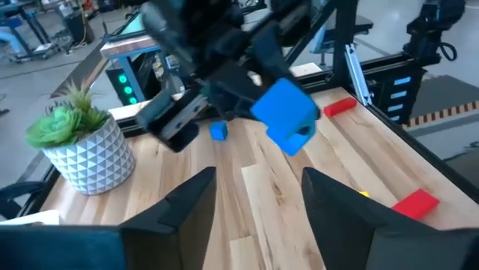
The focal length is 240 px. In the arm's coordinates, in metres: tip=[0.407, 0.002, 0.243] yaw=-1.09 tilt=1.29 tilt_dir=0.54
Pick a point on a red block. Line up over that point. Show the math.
Red block: pixel (420, 202)
Going straight down, the gripper lands: below the image
Offset right in the image ≈ 0.205 m
Offset up in the image ≈ 0.147 m
Image right, in the arm's axes = (cos(yaw), sin(yaw)) = (cos(-1.09), sin(-1.09)) = (0.462, -0.887)
Image up, in the arm's axes = (-sin(yaw), cos(yaw)) = (0.887, 0.462)
Move = offset right × image right + offset up × image up = 0.205 × (0.462, -0.887) + 0.147 × (0.887, 0.462) = (0.225, -0.114) m
New position = tip + move = (0.407, 0.002) + (0.225, -0.114) = (0.632, -0.112) m
Length of the move = √(0.225² + (-0.114)²) = 0.252 m
Lined up to begin with (within 0.02 m)? 0.252 ≥ 0.02, so no
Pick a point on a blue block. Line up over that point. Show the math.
Blue block: pixel (285, 109)
Going straight down, the gripper lands: below the image
Offset right in the image ≈ 0.018 m
Offset up in the image ≈ 0.054 m
Image right, in the arm's axes = (cos(yaw), sin(yaw)) = (cos(-1.09), sin(-1.09)) = (0.462, -0.887)
Image up, in the arm's axes = (-sin(yaw), cos(yaw)) = (0.887, 0.462)
Move = offset right × image right + offset up × image up = 0.018 × (0.462, -0.887) + 0.054 × (0.887, 0.462) = (0.056, 0.009) m
New position = tip + move = (0.407, 0.002) + (0.056, 0.009) = (0.463, 0.011) m
Length of the move = √(0.056² + 0.009²) = 0.057 m
Lined up to begin with (within 0.02 m)? 0.057 ≥ 0.02, so no
